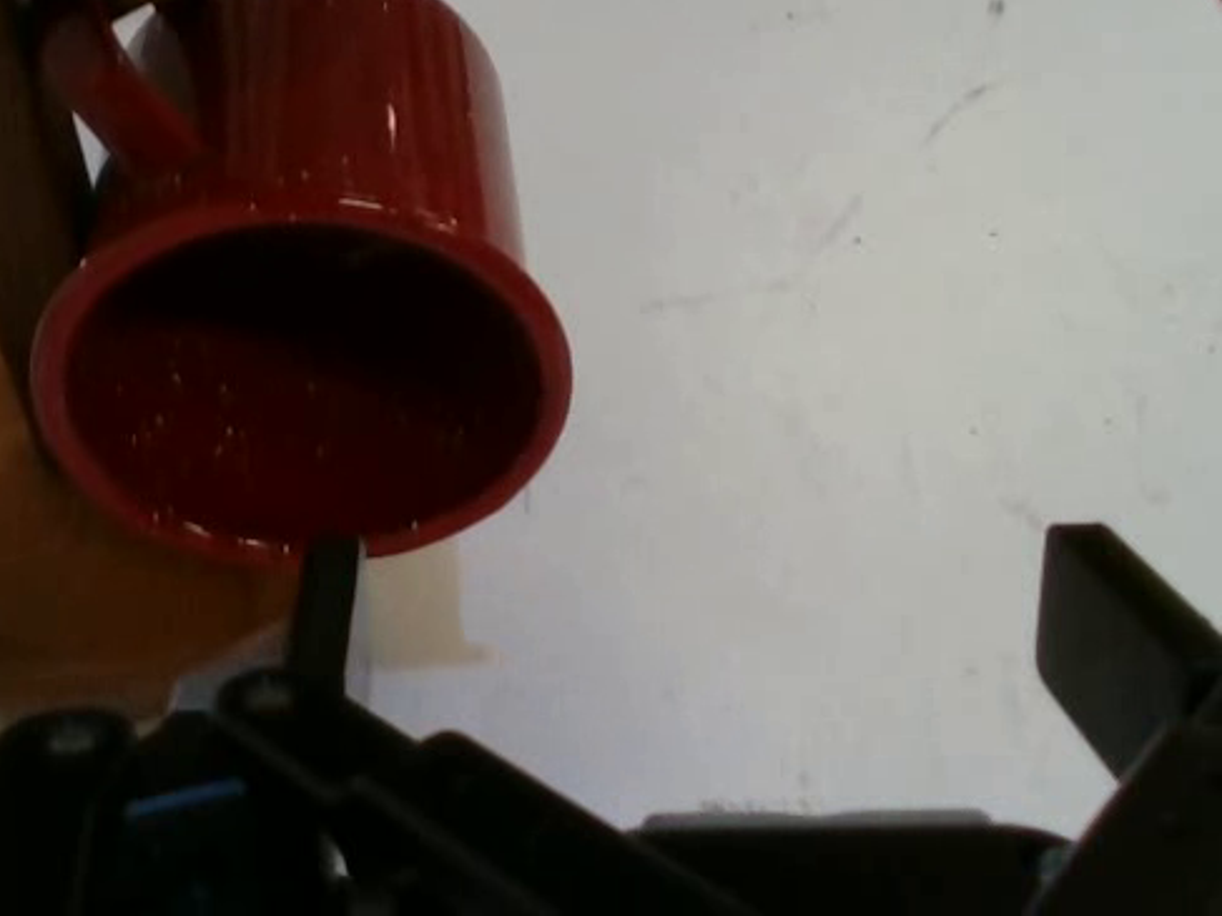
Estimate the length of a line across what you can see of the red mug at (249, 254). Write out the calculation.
Physical size ≈ 7.4 cm
Edges: (86, 254), (520, 254)
Size in the image = 520 - 86 = 434 px
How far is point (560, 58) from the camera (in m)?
0.47
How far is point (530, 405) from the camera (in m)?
0.29
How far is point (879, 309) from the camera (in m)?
0.40
